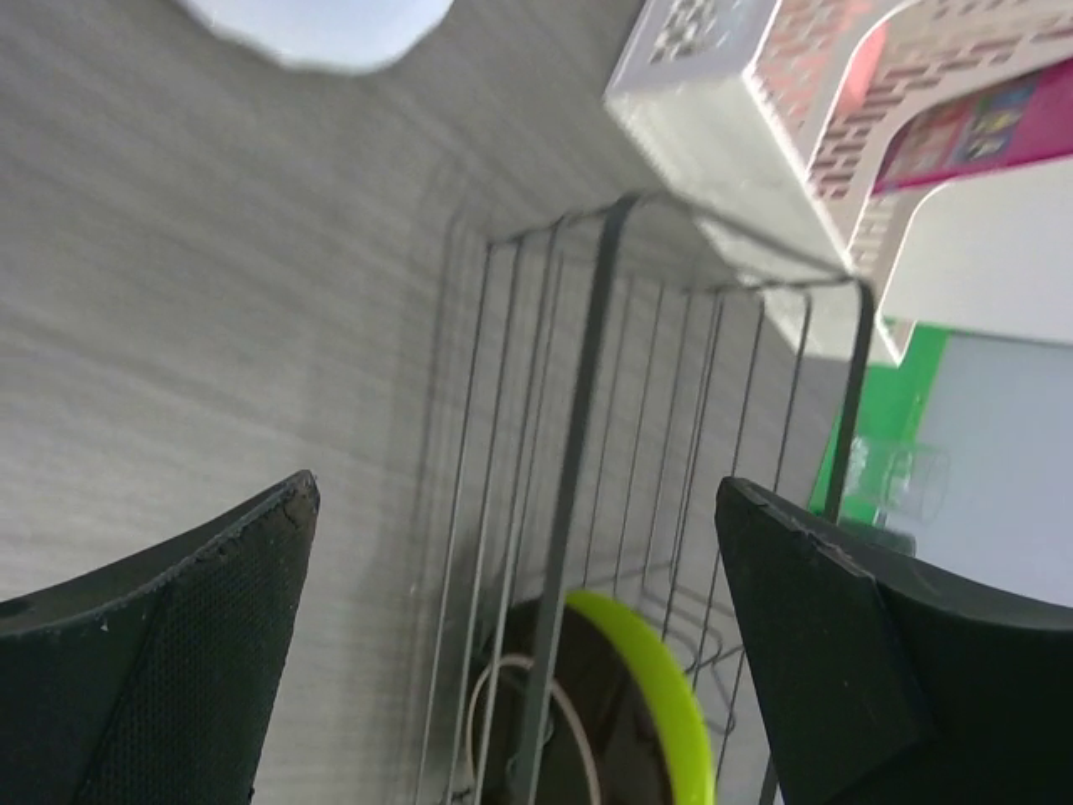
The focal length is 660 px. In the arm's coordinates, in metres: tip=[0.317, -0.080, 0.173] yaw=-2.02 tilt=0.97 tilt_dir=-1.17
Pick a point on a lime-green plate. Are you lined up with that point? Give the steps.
Lime-green plate: pixel (654, 666)
Spot straight below the gripper: (246, 391)
Gap right in the image ~ 0.136 m
Gap up in the image ~ -0.134 m
Image right, in the arm's axes = (cos(yaw), sin(yaw)) = (cos(-2.02), sin(-2.02)) = (-0.434, -0.901)
Image up, in the arm's axes = (-sin(yaw), cos(yaw)) = (0.901, -0.434)
Move = gap right * image right + gap up * image up = 0.136 * (-0.434, -0.901) + (-0.134) * (0.901, -0.434) = (-0.180, -0.064) m
Target = tip + move = (0.317, -0.080) + (-0.180, -0.064) = (0.137, -0.144) m
Distance to move = sqrt((-0.180)**2 + (-0.064)**2) = 0.191 m
Lined up (within 0.02 m)? 0.191 >= 0.02, so no
